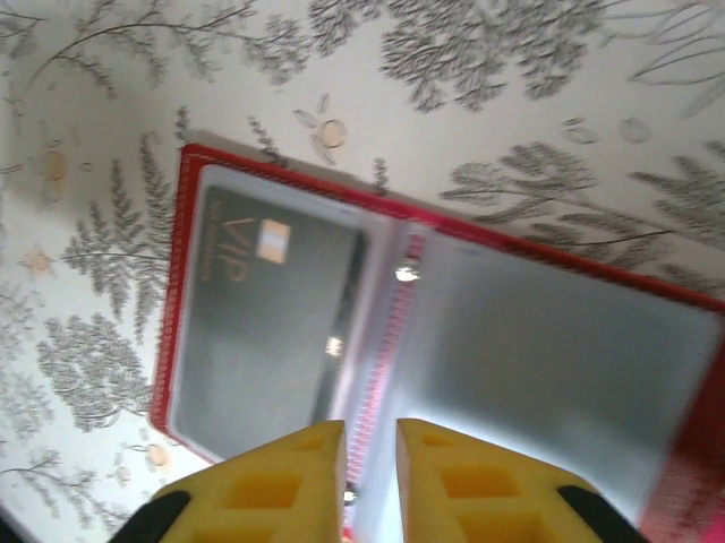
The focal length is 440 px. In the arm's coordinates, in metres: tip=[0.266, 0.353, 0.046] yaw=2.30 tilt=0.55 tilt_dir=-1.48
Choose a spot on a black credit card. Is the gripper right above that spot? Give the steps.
Black credit card: at (278, 268)
Going straight down, the gripper lands at: (420, 388)
Error right in the picture ≈ -0.037 m
Error up in the picture ≈ 0.033 m
Picture right, in the arm's axes = (cos(yaw), sin(yaw)) = (cos(2.30), sin(2.30)) = (-0.666, 0.746)
Picture up, in the arm's axes = (-sin(yaw), cos(yaw)) = (-0.746, -0.666)
Move = error right × picture right + error up × picture up = -0.037 × (-0.666, 0.746) + 0.033 × (-0.746, -0.666) = (0.000, -0.050) m
Target = tip + move = (0.266, 0.353) + (0.000, -0.050) = (0.266, 0.303) m
Length of the move = √(0.000² + (-0.050)²) = 0.050 m
Lined up (within 0.02 m)? 0.050 ≥ 0.02, so no
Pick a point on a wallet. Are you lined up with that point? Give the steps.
Wallet: at (325, 300)
Going straight down, the gripper lands at: (420, 388)
Error right in the picture ≈ -0.025 m
Error up in the picture ≈ 0.025 m
Picture right, in the arm's axes = (cos(yaw), sin(yaw)) = (cos(2.30), sin(2.30)) = (-0.666, 0.746)
Picture up, in the arm's axes = (-sin(yaw), cos(yaw)) = (-0.746, -0.666)
Move = error right × picture right + error up × picture up = -0.025 × (-0.666, 0.746) + 0.025 × (-0.746, -0.666) = (-0.002, -0.035) m
Target = tip + move = (0.266, 0.353) + (-0.002, -0.035) = (0.264, 0.318) m
Length of the move = √((-0.002)² + (-0.035)²) = 0.035 m
Lined up (within 0.02 m)? 0.035 ≥ 0.02, so no
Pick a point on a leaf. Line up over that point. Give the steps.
Leaf: at (693, 62)
Going straight down, the gripper lands at: (420, 388)
Error right in the picture ≈ 0.057 m
Error up in the picture ≈ 0.076 m
Picture right, in the arm's axes = (cos(yaw), sin(yaw)) = (cos(2.30), sin(2.30)) = (-0.666, 0.746)
Picture up, in the arm's axes = (-sin(yaw), cos(yaw)) = (-0.746, -0.666)
Move = error right × picture right + error up × picture up = 0.057 × (-0.666, 0.746) + 0.076 × (-0.746, -0.666) = (-0.095, -0.008) m
Target = tip + move = (0.266, 0.353) + (-0.095, -0.008) = (0.171, 0.345) m
Length of the move = √((-0.095)² + (-0.008)²) = 0.095 m
Lined up before the move (within 0.02 m)? 0.095 ≥ 0.02, so no
